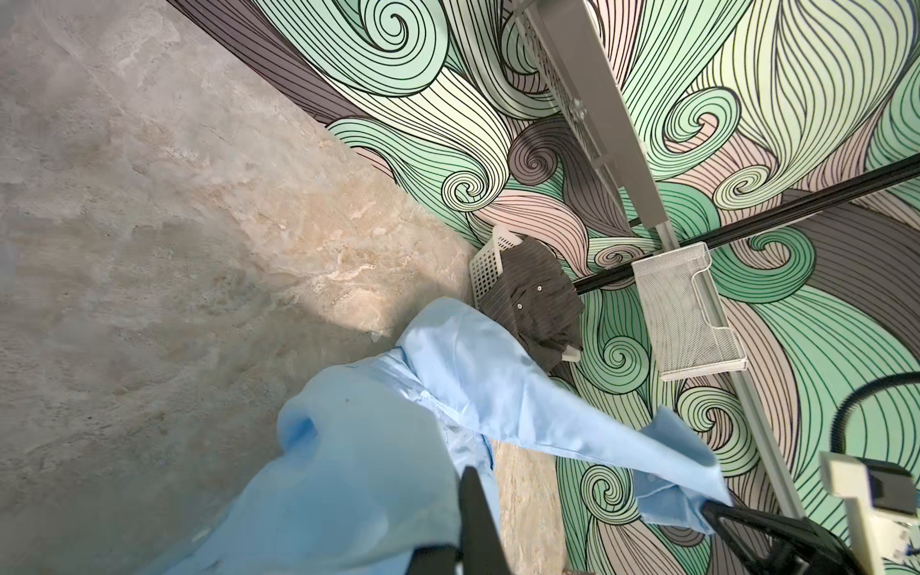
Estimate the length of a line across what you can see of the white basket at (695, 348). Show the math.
Real span ≈ 27.2 cm
Edges: (670, 250), (705, 374)
Span in the image = √((705 - 670)² + (374 - 250)²) = 129 px
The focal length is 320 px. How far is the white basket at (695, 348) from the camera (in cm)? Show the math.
Depth = focal length × real span / span in the image = 320 × 27.2 / 129 = 67.5 cm
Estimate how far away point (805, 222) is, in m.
0.698
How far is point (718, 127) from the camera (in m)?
0.572
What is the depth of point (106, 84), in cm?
32.8
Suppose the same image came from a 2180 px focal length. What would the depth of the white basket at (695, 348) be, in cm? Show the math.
Depth = focal length × real span / span in the image = 2180 × 27.2 / 129 = 459.7 cm
